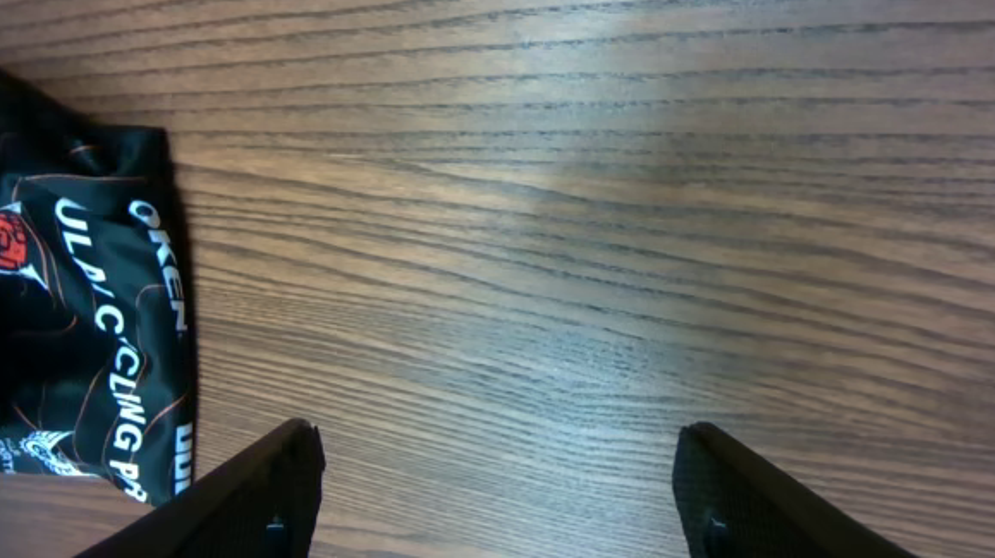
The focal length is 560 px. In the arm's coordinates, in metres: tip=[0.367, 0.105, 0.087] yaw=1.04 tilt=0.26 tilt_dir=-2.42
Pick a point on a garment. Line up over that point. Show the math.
Garment: pixel (73, 285)
Going straight down, the gripper lands at: (570, 258)
Offset right in the picture ≈ -0.199 m
Offset up in the picture ≈ -0.026 m
Picture right, in the arm's axes = (cos(yaw), sin(yaw)) = (cos(1.04), sin(1.04)) = (0.506, 0.862)
Picture up, in the arm's axes = (-sin(yaw), cos(yaw)) = (-0.862, 0.506)
Move = offset right × picture right + offset up × picture up = -0.199 × (0.506, 0.862) + (-0.026) × (-0.862, 0.506) = (-0.078, -0.185) m
Target = tip + move = (0.367, 0.105) + (-0.078, -0.185) = (0.289, -0.080) m
Length of the move = √((-0.078)² + (-0.185)²) = 0.201 m
Lined up already (within 0.02 m)? 0.201 ≥ 0.02, so no
